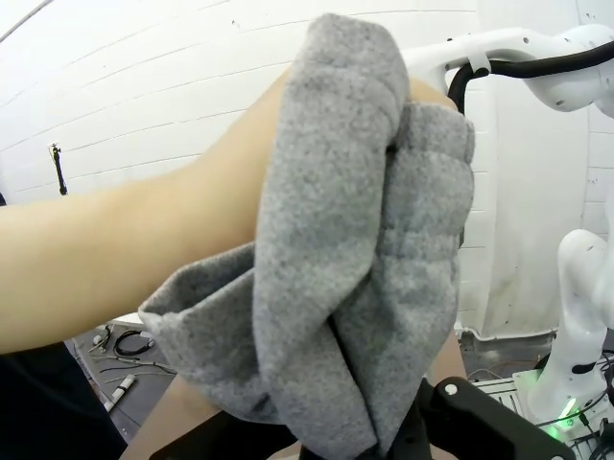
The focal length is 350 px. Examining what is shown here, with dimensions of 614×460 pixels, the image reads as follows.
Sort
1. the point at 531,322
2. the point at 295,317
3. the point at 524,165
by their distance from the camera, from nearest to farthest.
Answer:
the point at 295,317 < the point at 524,165 < the point at 531,322

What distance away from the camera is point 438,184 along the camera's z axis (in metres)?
0.07

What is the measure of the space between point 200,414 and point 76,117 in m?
2.03

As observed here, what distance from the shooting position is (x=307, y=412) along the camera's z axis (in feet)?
0.25

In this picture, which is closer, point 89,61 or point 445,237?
point 445,237

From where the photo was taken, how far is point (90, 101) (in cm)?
170.2

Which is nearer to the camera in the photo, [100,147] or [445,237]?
[445,237]

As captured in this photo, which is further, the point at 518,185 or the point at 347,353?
the point at 518,185

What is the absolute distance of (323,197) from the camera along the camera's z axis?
0.07m

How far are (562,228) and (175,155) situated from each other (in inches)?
82.42

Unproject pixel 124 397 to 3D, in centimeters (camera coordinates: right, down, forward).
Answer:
(-109.1, 98.2, 172.1)

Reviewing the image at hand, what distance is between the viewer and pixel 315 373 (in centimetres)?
7.6

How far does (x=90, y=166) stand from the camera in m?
1.86

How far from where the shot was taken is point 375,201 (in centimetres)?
7.3

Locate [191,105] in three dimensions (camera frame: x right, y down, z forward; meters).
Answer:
(-0.590, -0.658, 1.638)

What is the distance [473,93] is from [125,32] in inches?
72.41

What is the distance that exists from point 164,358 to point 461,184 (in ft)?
7.68

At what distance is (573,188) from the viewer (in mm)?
1379

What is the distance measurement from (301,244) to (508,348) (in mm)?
2059

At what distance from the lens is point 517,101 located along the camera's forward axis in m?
1.31

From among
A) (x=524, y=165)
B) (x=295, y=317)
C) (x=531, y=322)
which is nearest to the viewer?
(x=295, y=317)

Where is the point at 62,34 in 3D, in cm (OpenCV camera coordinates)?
(-154.9, -126.6, 154.6)

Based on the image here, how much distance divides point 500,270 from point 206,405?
1.58 meters
